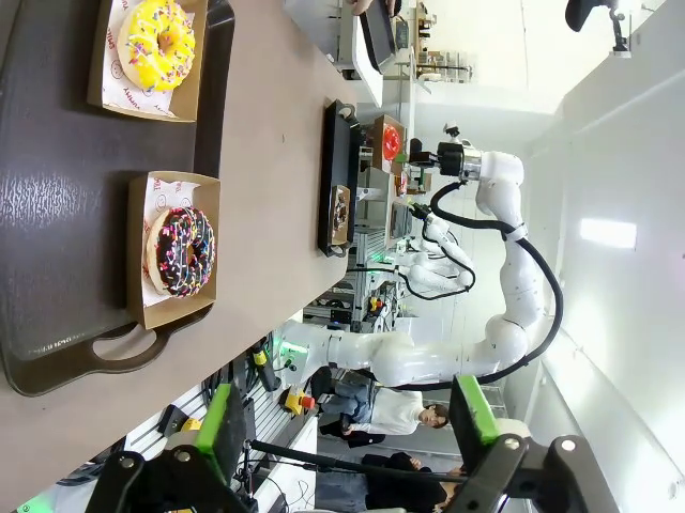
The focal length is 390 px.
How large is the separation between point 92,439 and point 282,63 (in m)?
0.628

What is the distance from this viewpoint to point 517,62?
3.991m

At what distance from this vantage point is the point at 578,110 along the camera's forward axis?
3.330 meters

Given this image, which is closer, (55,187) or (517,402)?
(55,187)

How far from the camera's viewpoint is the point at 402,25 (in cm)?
364.3

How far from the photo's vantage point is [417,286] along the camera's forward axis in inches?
111.99

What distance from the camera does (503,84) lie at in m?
4.074

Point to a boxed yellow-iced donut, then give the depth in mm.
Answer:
(162, 44), 289 mm

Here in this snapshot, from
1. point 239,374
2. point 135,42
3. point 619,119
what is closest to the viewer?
point 135,42

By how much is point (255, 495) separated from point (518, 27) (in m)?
5.229

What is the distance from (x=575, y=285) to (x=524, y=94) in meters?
2.243

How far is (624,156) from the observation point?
97.39 inches

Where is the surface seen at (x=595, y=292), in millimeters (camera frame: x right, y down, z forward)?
(2266, 274, 2952)

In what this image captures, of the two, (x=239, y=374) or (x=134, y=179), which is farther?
(x=239, y=374)

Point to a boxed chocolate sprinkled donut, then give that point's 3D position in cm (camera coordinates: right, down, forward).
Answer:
(180,251), at (-15.7, -1.0, 35.4)

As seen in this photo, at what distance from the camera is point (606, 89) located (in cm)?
267.6

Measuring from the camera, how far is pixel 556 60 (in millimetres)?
3784

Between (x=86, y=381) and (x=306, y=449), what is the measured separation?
3.907 ft

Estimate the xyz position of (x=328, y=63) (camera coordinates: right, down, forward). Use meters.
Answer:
(-0.035, -0.481, 0.858)
